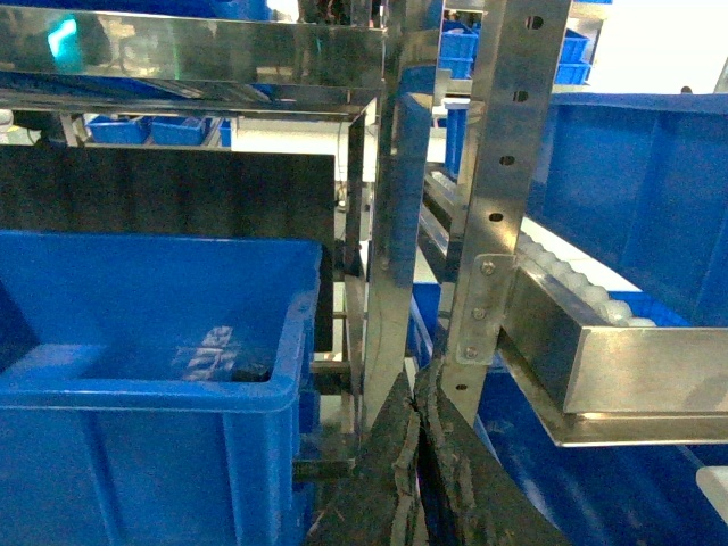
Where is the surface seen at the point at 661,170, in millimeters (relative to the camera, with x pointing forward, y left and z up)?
(401, -258, 99)

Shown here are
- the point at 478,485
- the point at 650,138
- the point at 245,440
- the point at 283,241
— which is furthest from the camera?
the point at 283,241

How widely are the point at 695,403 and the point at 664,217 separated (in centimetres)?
16.2

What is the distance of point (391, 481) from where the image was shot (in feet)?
0.22

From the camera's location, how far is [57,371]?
0.61 meters

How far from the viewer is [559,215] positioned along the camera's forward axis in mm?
615

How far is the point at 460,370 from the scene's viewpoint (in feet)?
1.53

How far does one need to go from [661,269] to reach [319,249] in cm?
38.4

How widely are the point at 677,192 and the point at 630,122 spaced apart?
96mm

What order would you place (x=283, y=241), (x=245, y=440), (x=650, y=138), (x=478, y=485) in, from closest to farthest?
(x=478, y=485) → (x=245, y=440) → (x=650, y=138) → (x=283, y=241)

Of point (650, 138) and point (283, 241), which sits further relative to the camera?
point (283, 241)

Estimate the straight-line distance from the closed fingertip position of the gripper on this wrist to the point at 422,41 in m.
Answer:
0.27

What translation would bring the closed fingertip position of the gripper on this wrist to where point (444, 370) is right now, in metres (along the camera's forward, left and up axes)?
(0.365, -0.066, -0.069)

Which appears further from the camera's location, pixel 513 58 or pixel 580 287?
pixel 580 287

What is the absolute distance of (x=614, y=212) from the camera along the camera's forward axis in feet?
1.54

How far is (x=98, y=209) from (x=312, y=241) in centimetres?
29.0

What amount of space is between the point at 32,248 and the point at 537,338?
63.7cm

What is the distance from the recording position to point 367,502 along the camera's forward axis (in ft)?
0.21

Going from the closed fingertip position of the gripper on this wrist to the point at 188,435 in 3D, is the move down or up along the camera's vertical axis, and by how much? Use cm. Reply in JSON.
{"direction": "down", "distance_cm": 8.3}

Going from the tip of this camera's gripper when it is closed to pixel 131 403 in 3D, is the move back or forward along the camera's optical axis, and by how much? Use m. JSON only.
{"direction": "forward", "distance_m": 0.188}

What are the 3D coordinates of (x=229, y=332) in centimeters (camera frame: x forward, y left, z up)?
(64.8, 20.2, -7.4)

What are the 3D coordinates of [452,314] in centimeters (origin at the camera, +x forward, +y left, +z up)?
(43.7, -7.8, -3.2)

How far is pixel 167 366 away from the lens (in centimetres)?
63.7

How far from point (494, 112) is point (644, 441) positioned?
0.891 ft

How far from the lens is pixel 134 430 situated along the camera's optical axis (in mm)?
306

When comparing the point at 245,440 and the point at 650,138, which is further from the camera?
the point at 650,138

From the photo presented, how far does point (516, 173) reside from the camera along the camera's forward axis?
37.5cm
